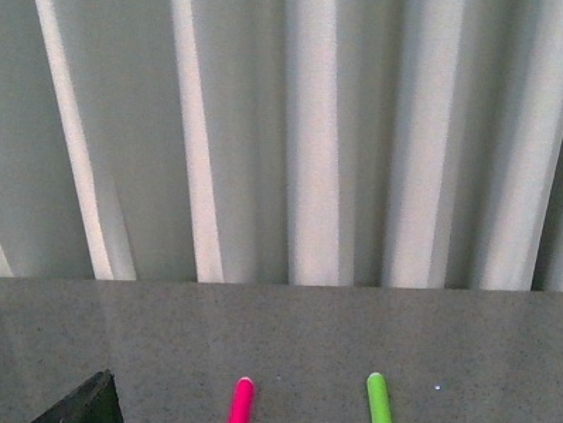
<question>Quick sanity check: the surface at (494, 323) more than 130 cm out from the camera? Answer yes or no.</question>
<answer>no</answer>
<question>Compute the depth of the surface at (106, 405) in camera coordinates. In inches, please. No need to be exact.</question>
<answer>4 in from the camera.</answer>
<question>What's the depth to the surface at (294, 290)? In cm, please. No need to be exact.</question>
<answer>Estimated at 64 cm.</answer>
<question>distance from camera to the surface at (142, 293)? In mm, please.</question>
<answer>642 mm or so.</answer>
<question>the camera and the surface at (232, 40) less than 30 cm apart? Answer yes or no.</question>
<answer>no</answer>
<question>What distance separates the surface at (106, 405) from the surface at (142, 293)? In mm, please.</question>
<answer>My estimate is 568 mm.</answer>
